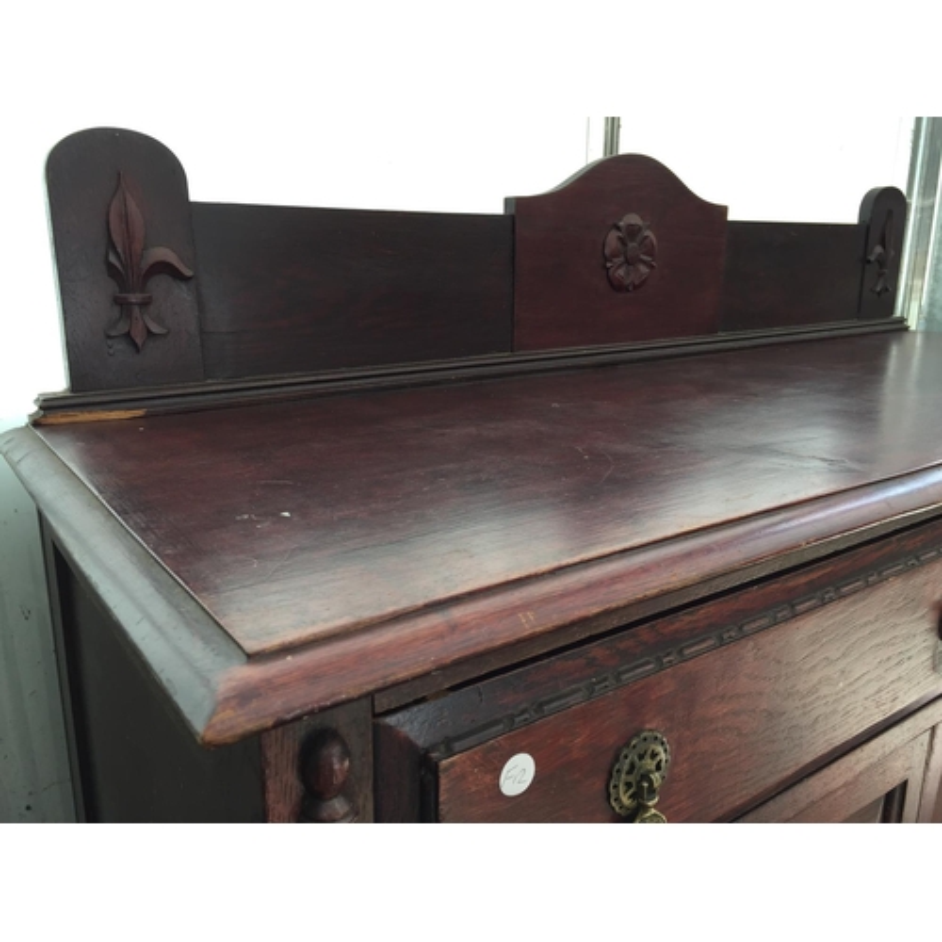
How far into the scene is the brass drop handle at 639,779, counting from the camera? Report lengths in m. About 0.779 m from the camera.
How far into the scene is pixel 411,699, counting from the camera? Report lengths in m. About 0.684 m from the camera.
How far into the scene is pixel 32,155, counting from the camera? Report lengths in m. About 1.038 m from the camera.
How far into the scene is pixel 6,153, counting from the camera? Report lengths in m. About 1.026 m from the camera.
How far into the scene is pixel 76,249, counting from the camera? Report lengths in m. About 0.947 m from the camera.
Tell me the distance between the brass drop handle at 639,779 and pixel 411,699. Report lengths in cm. approx 17.2 cm
